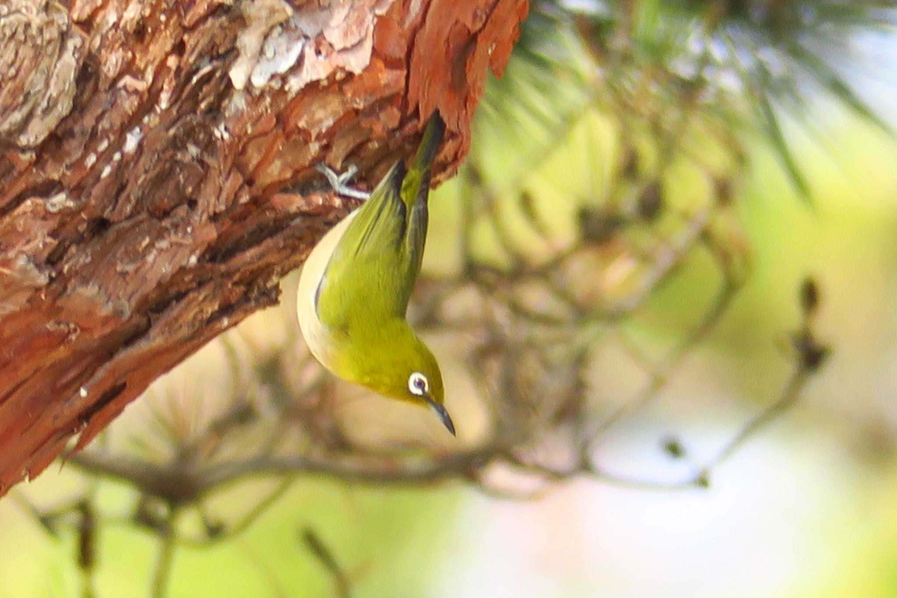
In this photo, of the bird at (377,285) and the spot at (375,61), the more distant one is the bird at (377,285).
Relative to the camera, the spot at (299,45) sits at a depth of 33.6 cm.
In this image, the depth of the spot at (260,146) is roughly 34.2 cm.
